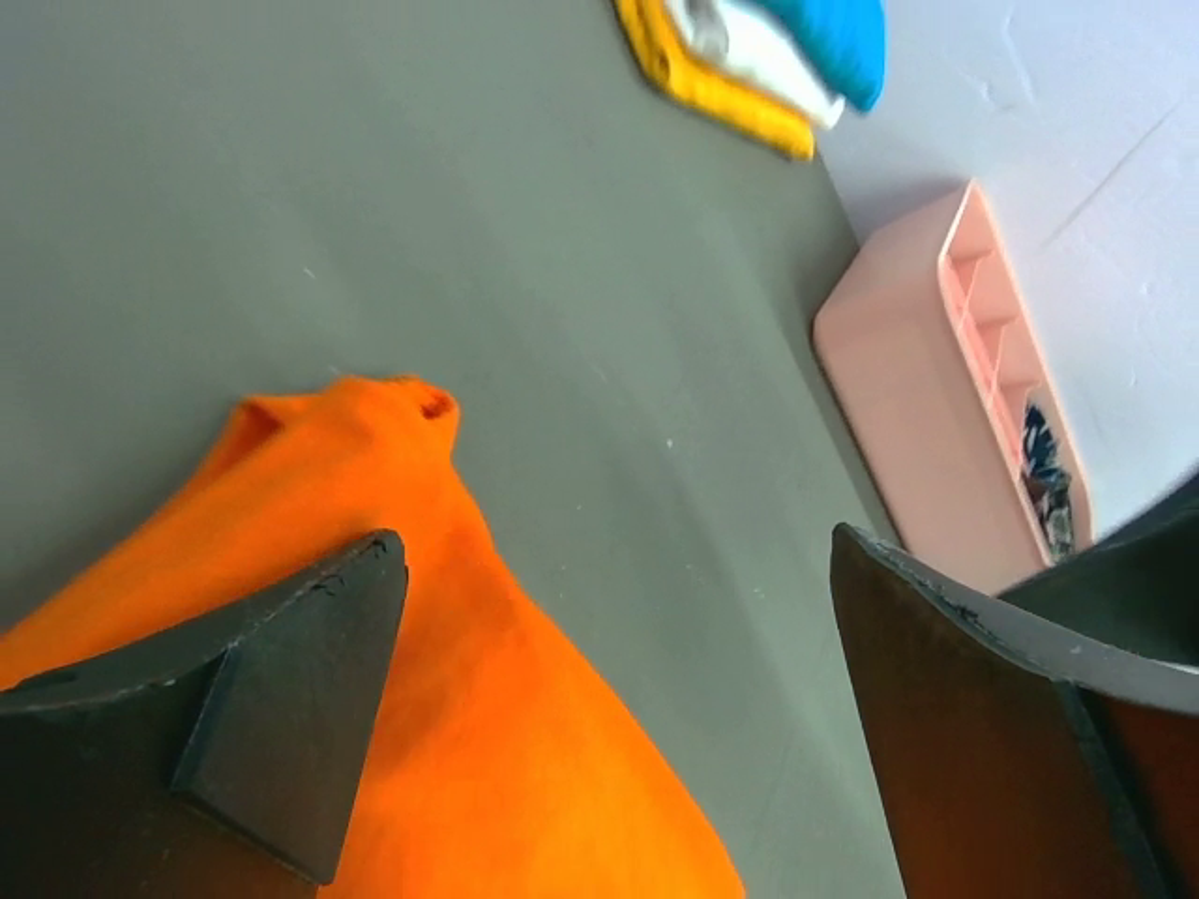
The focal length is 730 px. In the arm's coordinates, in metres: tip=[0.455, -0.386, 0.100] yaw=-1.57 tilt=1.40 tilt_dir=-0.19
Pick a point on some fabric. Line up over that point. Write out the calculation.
Fabric: at (514, 781)
Going straight down, the gripper lands at: (484, 581)
Offset right in the picture ≈ 0.014 m
Offset up in the picture ≈ -0.044 m
Picture right, in the arm's axes = (cos(yaw), sin(yaw)) = (cos(-1.57), sin(-1.57)) = (0.001, -1.000)
Picture up, in the arm's axes = (-sin(yaw), cos(yaw)) = (1.000, 0.001)
Move = offset right × picture right + offset up × picture up = 0.014 × (0.001, -1.000) + (-0.044) × (1.000, 0.001) = (-0.044, -0.014) m
New position = tip + move = (0.455, -0.386) + (-0.044, -0.014) = (0.411, -0.400) m
Distance to move = √((-0.044)² + (-0.014)²) = 0.046 m
Lined up before the move (within 0.02 m)? 0.046 ≥ 0.02, so no
